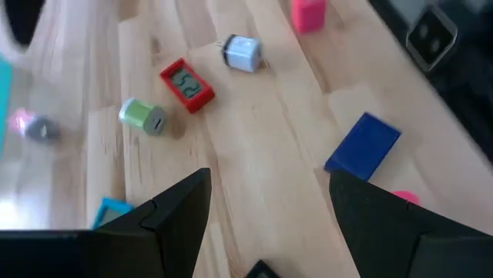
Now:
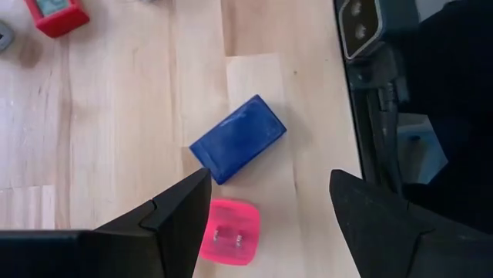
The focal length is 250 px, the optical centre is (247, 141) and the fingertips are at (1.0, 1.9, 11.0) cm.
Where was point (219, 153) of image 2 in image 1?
[352, 163]
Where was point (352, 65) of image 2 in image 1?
[434, 73]
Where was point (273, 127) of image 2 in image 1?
[389, 133]
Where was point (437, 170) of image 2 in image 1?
out of view
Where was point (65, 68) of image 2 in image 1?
[205, 132]
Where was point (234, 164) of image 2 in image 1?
[369, 168]
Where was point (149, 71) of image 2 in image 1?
[268, 119]
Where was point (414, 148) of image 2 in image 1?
out of view
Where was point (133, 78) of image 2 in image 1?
[258, 126]
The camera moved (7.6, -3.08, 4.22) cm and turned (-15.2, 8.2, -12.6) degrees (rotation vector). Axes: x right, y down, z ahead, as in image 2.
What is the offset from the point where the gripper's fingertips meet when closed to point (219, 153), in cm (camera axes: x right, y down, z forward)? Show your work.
Same point in image 1: (352, 163)
Lens distortion: small
With the camera's turn undone = (352, 163) rotated by (15.2, -8.2, 12.6) degrees = (312, 115)
Shift in x = 312 − 219 = 93 px
Pixels from centre = 312 − 247 = 65 px
Depth = (focal length × move right − pixels from centre × move ahead) ÷ shift = (250 × 7.6 − 65 × 4.22) ÷ 93 = (1900 − 274.3) ÷ 93 = 1625.7 ÷ 93 = 17.5 cm
Right of the camera = (x − centre x) × depth ÷ focal length = (219 − 247) × 17.5 ÷ 250 = -2.0 cm
Down from the camera = (y − centre y) × depth ÷ focal length = (153 − 141) × 17.5 ÷ 250 = 0.8 cm
From the fingertips = (right, down, depth) − fingertips = (-2.0, 0.8, 17.5) − (1.0, 1.9, 11.0) = (-3.0, -1.1, 6.5) cm
Would closing now pinch that exact spot? no
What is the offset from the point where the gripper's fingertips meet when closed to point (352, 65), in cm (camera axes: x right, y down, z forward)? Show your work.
Same point in image 1: (434, 73)
Lens distortion: small
With the camera's turn undone = (434, 73) rotated by (15.2, -8.2, 12.6) degrees = (413, 46)
Shift in x = 413 − 352 = 61 px
Pixels from centre = 413 − 247 = 166 px
Depth = (focal length × move right − pixels from centre × move ahead) ÷ shift = (250 × 7.6 − 166 × 4.22) ÷ 61 = (1900 − 700.52) ÷ 61 = 1199.48 ÷ 61 = 19.7 cm
Right of the camera = (x − centre x) × depth ÷ focal length = (352 − 247) × 19.7 ÷ 250 = 8.3 cm
Down from the camera = (y − centre y) × depth ÷ focal length = (65 − 141) × 19.7 ÷ 250 = -6.0 cm
From the fingertips = (right, down, depth) − fingertips = (8.3, -6.0, 19.7) − (1.0, 1.9, 11.0) = (7.3, -7.9, 8.7) cm
Would closing now pinch that exact spot? no
